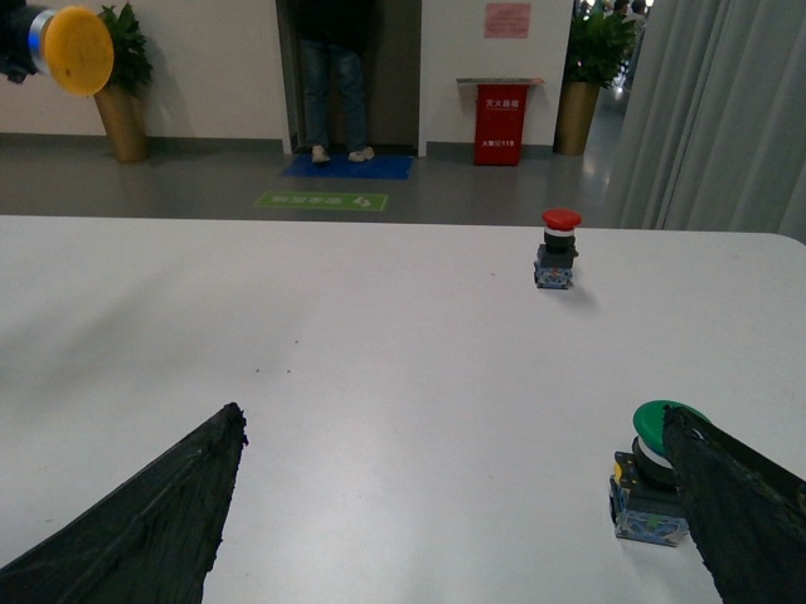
Which way must the red-capped button switch at column 558, row 247 move to be centred horizontally in the photo, right or left?
(A) left
(B) right
A
If the gripper stays put, does the green-capped button switch at column 651, row 486 need to shift left to align with it?
(A) Yes
(B) No
A
Against the red-capped button switch at column 558, row 247, is the green-capped button switch at column 651, row 486 farther from or nearer to the camera? Pick farther or closer.
(A) closer
(B) farther
A
Where is the red-capped button switch at column 558, row 247 vertically in the frame compared to the green-capped button switch at column 651, row 486, up or down?
(A) up
(B) down
A
